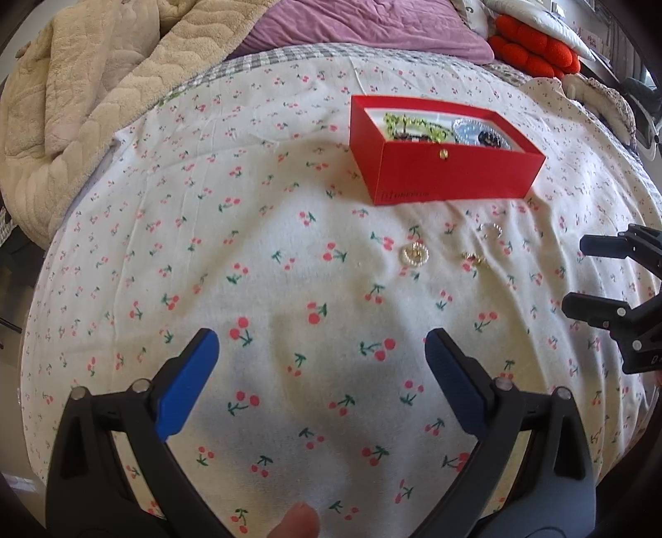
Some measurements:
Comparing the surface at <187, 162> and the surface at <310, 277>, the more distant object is the surface at <187, 162>.
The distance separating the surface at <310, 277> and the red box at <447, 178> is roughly 13.0 centimeters.
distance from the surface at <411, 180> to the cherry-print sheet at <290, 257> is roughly 10.5 centimeters
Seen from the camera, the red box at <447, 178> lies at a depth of 17.4 centimeters.
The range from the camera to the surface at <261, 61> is 33.1 centimeters.
